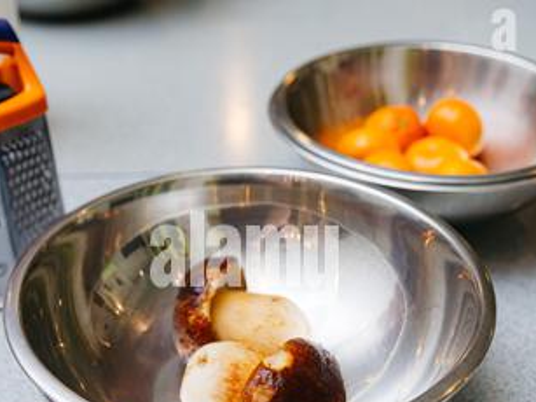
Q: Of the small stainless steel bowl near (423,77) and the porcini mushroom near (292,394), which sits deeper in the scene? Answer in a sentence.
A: The small stainless steel bowl is further away.
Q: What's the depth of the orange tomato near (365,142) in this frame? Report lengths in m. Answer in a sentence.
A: The orange tomato near (365,142) sits about 0.939 m away.
